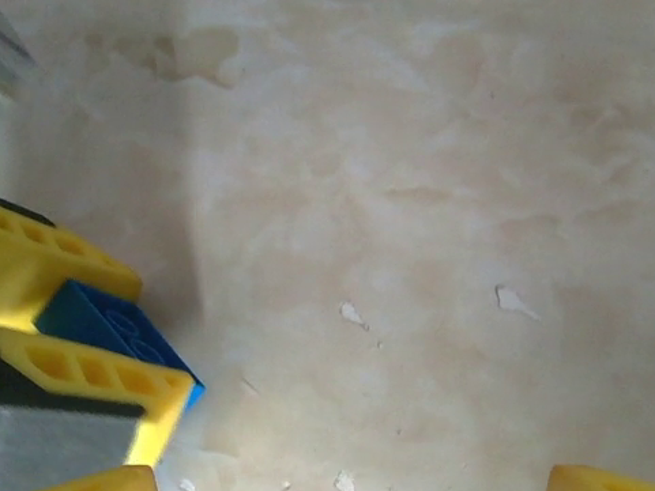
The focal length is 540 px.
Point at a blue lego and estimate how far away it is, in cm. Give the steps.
Position in the image: (86, 316)
Edge pixels: (53, 299), (197, 377)
Apparent size = sqrt((197 - 53)^2 + (377 - 299)^2) = 164 px
Real size: about 5.2 cm
Depth = focal length * real size / apparent size = 540 * 5.2 / 164 = 17.1 cm
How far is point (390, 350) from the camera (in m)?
0.18
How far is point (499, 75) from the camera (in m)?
0.19
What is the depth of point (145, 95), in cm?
22.1
